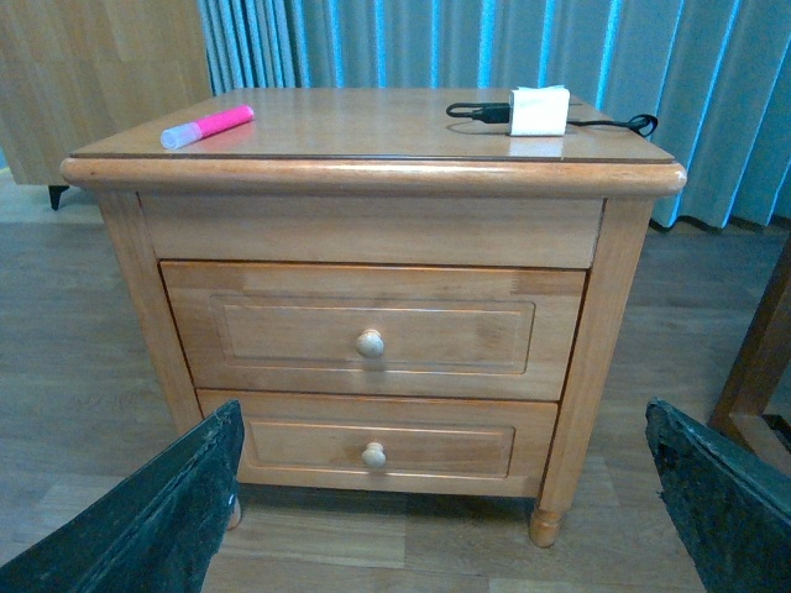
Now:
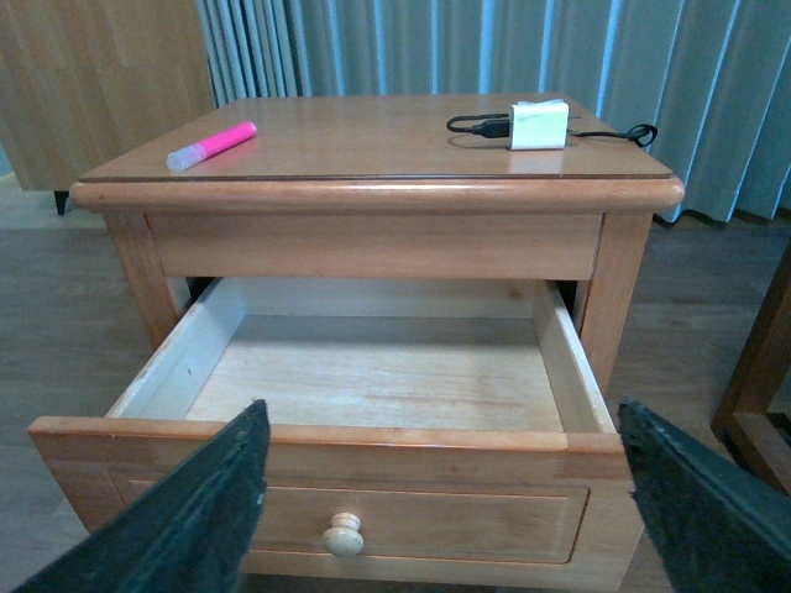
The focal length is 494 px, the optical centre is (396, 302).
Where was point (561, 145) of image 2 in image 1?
[561, 132]
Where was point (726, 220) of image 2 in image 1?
[721, 226]
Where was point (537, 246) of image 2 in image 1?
[536, 232]
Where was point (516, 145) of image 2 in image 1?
[515, 131]
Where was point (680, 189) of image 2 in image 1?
[682, 175]
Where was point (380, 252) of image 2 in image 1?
[376, 236]
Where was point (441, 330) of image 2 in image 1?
hidden
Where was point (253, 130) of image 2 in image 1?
[251, 114]
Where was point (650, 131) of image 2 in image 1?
[651, 122]
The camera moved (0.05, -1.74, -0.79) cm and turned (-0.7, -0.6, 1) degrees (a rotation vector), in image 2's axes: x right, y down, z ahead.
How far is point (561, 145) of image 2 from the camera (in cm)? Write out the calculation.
Match in image 1: (561, 132)
Lens distortion: small
With the camera's turn undone = (561, 132) rotated by (0.7, 0.6, -1) degrees = (564, 122)
Shift in y = 122 - 145 = -23 px
Pixels from centre = 122 - 302 = -180 px
Depth = (focal length * move down - pixels from centre * move ahead) / shift = (494 * (-1.74) - (-180) * (-0.79)) / (-23) = (-859.56 - 142.2) / (-23) = -1001.76 / (-23) = 43.6 cm
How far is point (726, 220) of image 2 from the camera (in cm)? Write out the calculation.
Match in image 1: (721, 226)
Lens distortion: small
With the camera's turn undone = (721, 226) rotated by (0.7, 0.6, -1) degrees = (728, 213)
Shift in y = 213 - 220 = -7 px, too small to triangulate
Depth ~ 148.6 cm
